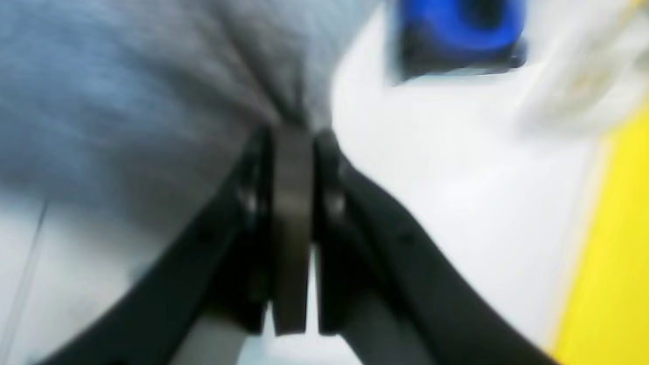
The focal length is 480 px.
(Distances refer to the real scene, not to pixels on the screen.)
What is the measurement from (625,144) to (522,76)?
0.108 m

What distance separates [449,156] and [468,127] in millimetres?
26

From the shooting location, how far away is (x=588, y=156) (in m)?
0.389

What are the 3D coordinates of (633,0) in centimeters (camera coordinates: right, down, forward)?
(24.3, -14.3, 39.2)

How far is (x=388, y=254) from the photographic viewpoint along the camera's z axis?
0.078 meters

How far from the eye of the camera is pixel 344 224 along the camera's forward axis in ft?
0.296

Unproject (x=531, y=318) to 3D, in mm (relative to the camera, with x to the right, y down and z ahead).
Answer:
(162, 107, 380)

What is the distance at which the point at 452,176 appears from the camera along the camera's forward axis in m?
0.353

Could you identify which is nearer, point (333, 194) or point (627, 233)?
point (333, 194)

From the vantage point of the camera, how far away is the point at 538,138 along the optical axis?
37.4cm

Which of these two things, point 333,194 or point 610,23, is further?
point 610,23

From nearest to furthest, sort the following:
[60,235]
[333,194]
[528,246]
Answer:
1. [333,194]
2. [60,235]
3. [528,246]

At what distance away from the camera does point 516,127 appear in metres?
0.368

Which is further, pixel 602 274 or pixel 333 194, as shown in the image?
pixel 602 274

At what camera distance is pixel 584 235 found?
39.2 cm

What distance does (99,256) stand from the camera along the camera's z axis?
0.895 feet

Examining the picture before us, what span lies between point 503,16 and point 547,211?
0.157 metres

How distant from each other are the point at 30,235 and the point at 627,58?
1.347 ft

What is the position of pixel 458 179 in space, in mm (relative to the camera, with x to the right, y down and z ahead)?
(97, -2, 355)

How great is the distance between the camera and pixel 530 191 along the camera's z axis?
14.74 inches

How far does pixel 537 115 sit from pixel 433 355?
1.149 ft

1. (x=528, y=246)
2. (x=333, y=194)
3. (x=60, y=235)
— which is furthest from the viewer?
(x=528, y=246)

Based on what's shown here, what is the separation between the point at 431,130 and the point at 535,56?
0.101 meters
